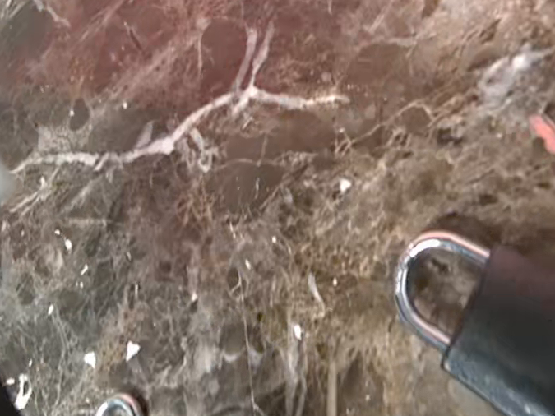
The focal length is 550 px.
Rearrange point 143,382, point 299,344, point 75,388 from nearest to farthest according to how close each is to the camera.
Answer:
point 299,344, point 143,382, point 75,388

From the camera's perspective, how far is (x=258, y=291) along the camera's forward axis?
188 mm

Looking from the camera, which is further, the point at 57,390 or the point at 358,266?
the point at 57,390

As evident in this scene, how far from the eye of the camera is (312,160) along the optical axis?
18.1 cm

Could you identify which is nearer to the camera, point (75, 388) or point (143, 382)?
point (143, 382)

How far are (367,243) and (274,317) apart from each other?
1.60 inches

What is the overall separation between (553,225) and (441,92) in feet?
0.15

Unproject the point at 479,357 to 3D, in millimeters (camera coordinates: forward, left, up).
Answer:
(123, -46, -31)

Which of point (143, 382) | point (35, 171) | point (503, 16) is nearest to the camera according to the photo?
point (503, 16)

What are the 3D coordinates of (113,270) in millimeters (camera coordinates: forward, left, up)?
(243, 68, -24)

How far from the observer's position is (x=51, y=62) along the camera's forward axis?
0.32 metres

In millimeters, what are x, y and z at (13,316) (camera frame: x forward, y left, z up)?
(292, 130, -50)

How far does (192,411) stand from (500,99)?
0.14m

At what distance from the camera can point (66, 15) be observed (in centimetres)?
31.5

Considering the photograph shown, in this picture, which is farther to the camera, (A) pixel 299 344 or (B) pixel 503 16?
(A) pixel 299 344

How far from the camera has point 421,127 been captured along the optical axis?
0.16m

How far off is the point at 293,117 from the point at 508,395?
108 mm

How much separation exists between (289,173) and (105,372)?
0.372 ft

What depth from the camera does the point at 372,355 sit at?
0.15 metres

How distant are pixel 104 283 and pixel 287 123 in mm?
110

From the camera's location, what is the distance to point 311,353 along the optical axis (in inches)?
6.66

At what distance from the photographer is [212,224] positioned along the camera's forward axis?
20.7 cm

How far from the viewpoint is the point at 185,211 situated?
0.719 ft
